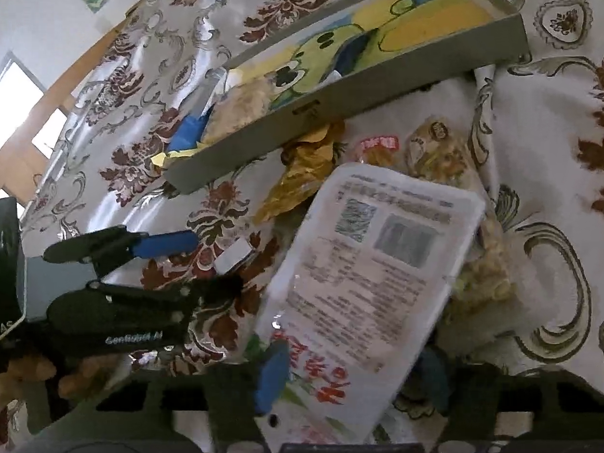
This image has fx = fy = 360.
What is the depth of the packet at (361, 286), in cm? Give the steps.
Actual span ~ 12.4 cm
Edge pixels: (299, 404), (418, 180)
Apparent span = sqrt((418 - 299)**2 + (404 - 180)**2) = 254 px
Depth = focal length * actual span / apparent span = 360 * 12.4 / 254 = 17.6 cm
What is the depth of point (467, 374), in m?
0.089
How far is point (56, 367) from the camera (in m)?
0.172
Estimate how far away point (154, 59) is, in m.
0.545
